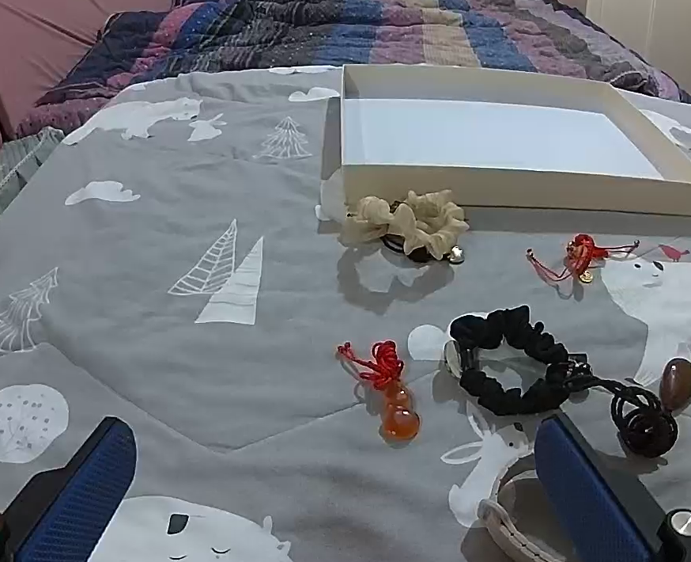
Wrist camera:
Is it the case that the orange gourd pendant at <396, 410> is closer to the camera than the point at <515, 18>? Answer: Yep
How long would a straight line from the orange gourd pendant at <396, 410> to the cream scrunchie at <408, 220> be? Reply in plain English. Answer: About 11.4 cm.
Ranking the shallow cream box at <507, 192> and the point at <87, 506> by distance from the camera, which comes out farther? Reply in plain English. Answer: the shallow cream box at <507, 192>
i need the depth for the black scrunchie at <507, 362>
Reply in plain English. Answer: 25.0 cm.
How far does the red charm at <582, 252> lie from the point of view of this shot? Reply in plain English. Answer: 29.7 cm from the camera.
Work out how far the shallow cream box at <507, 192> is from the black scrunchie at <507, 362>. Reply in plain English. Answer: roughly 14.9 cm
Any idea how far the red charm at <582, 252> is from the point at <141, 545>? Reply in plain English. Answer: They're about 30.4 cm apart.
